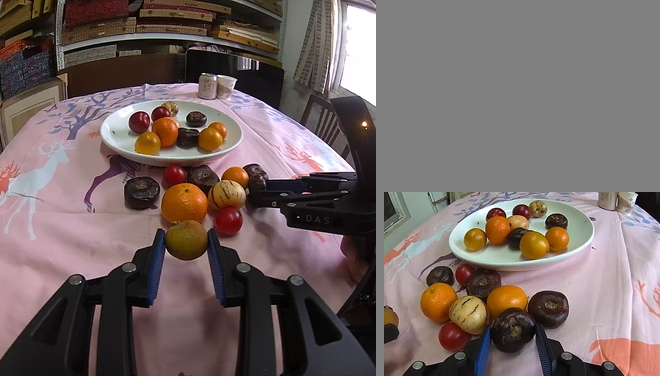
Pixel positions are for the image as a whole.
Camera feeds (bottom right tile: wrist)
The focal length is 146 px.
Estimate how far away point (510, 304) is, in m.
0.134
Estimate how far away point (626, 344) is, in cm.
10.8
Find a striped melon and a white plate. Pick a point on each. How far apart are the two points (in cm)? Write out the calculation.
Striped melon: pixel (468, 315), depth ≈ 12.0 cm
White plate: pixel (489, 262), depth ≈ 16.2 cm
Gap across the image ≈ 5.5 cm
Depth gap = 16.2 - 12.0 = 4.2 cm
Distance = sqrt(gap across the image^2 + depth gap^2) = sqrt(5.5^2 + 4.2^2) = 6.9 cm
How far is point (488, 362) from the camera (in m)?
0.123
